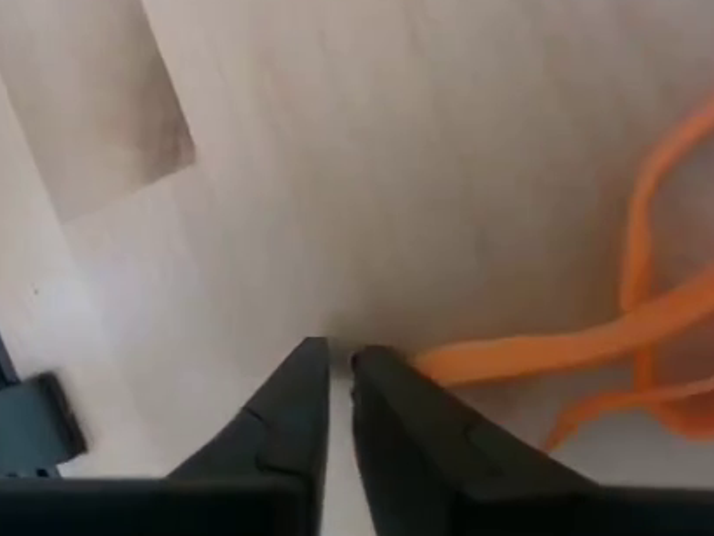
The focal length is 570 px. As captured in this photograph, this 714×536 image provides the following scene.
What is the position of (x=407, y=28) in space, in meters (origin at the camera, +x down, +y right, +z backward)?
(-0.028, 0.006, -0.066)

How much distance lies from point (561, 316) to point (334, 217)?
0.031 m

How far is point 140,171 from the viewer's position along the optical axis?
0.288 feet

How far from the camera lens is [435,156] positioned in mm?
70

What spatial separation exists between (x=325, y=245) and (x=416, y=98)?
23mm

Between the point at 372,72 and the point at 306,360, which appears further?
the point at 306,360

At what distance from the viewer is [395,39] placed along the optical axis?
6.7 cm

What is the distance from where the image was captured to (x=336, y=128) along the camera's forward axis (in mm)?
73

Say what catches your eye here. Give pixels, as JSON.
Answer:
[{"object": "orange rubber band", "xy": [678, 330]}]

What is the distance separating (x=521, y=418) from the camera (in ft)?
0.254

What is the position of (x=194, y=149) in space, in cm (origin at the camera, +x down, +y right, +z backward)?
(-1.7, -2.4, -8.0)

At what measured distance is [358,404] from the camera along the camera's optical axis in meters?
0.088

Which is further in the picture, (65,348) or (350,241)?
(65,348)

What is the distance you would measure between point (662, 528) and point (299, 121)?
0.058 m

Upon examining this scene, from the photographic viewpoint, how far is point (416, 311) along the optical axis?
7.8 centimetres

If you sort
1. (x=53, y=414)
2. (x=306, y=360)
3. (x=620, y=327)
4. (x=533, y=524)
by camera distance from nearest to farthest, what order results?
(x=533, y=524), (x=620, y=327), (x=306, y=360), (x=53, y=414)

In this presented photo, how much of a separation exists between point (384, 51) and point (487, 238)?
2.6 centimetres

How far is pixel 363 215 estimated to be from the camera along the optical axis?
0.247 ft
